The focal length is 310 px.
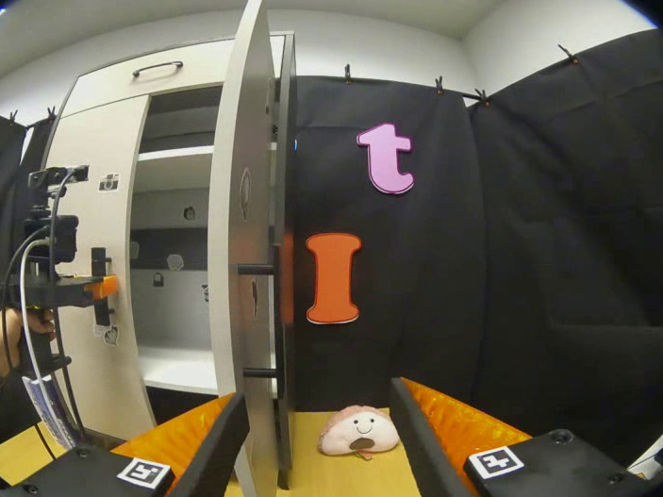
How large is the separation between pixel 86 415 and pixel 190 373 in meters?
0.31

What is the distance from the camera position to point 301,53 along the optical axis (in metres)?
1.26

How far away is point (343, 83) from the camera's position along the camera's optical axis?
0.95m

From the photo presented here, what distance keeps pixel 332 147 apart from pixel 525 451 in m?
0.96

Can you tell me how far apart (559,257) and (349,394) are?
0.81 meters

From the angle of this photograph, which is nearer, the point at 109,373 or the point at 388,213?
the point at 109,373

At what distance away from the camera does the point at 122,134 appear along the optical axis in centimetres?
41.1

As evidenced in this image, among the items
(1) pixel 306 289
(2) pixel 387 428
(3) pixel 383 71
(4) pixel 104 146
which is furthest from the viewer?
(3) pixel 383 71

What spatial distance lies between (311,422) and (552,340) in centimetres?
78.4

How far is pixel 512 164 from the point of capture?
84.6cm

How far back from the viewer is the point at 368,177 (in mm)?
914

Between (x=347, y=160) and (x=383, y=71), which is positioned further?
(x=383, y=71)

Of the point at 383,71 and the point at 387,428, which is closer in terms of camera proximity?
the point at 387,428

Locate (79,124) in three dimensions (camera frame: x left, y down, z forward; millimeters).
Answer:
(489, -291, 390)

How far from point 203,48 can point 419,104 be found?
30.92 inches

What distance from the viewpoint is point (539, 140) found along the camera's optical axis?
734mm

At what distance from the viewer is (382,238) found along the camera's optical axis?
0.90 m

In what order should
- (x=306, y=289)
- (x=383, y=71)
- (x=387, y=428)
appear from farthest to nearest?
(x=383, y=71)
(x=306, y=289)
(x=387, y=428)

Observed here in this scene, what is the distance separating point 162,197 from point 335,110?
0.64m

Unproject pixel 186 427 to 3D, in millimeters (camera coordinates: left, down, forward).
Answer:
(59, 83, 93)

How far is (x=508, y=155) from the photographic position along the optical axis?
0.86 m

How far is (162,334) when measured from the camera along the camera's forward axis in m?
0.70

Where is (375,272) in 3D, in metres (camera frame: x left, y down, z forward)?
(-0.133, 0.079, 0.896)
